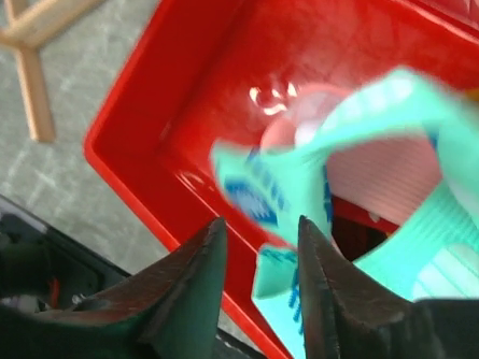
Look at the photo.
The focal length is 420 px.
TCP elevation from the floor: 22.1 cm
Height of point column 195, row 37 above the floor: 3.4 cm
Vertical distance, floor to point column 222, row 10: 2.2 cm
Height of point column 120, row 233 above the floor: 0.0 cm
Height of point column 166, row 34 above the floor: 6.5 cm
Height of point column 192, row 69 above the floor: 1.5 cm
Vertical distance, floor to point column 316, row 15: 0.0 cm
